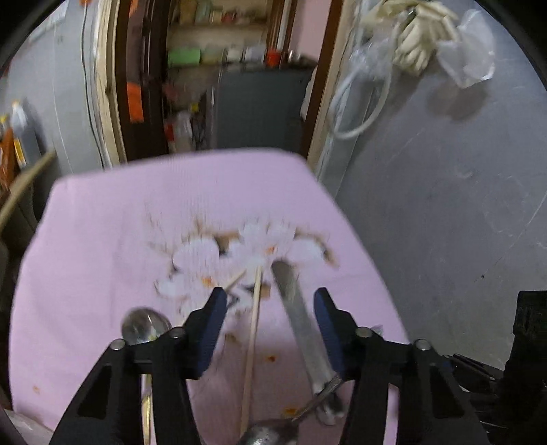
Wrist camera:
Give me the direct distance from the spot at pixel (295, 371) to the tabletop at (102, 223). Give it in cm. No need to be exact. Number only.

28

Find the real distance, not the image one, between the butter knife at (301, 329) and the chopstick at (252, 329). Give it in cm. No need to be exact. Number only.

4

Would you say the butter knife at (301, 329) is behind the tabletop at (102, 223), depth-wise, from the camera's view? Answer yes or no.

No.

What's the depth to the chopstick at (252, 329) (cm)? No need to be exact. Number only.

17

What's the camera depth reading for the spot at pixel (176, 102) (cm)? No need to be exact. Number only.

130

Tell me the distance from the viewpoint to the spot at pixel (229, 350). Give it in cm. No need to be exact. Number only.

15

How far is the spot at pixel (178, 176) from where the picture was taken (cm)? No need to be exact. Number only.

29

